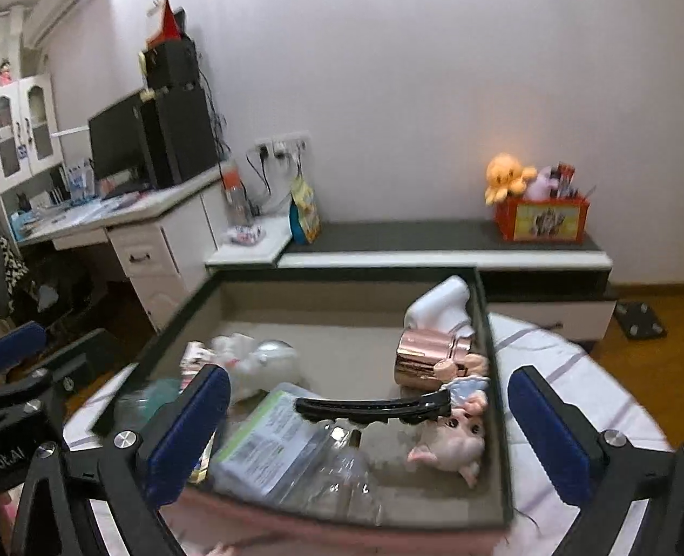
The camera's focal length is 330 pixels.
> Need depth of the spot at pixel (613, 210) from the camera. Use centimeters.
104.1 centimeters
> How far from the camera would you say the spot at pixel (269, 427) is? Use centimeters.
19.6 centimeters
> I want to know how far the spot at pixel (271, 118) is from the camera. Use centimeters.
120.0 centimeters
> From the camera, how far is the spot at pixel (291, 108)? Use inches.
45.8 inches
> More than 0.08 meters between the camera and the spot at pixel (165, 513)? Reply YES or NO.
YES
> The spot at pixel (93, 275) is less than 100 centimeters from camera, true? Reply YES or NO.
NO
